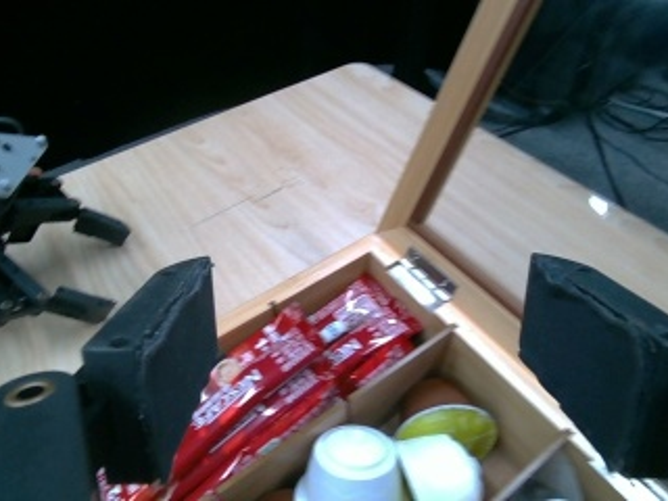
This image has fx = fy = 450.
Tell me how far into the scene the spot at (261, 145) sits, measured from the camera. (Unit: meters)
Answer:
The camera sees the spot at (261, 145) at a depth of 0.475m.
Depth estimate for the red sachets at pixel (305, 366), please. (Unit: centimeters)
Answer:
From the viewpoint of this photo, the red sachets at pixel (305, 366) is 23.0cm away.
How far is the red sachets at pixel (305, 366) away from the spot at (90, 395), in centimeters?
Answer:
The distance separating the red sachets at pixel (305, 366) and the spot at (90, 395) is roughly 17.0cm.
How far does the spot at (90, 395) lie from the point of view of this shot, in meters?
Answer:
The spot at (90, 395) sits 0.066m from the camera.
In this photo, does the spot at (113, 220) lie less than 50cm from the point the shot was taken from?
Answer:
yes
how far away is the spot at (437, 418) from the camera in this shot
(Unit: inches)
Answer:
The estimated depth of the spot at (437, 418) from the camera is 8.7in.
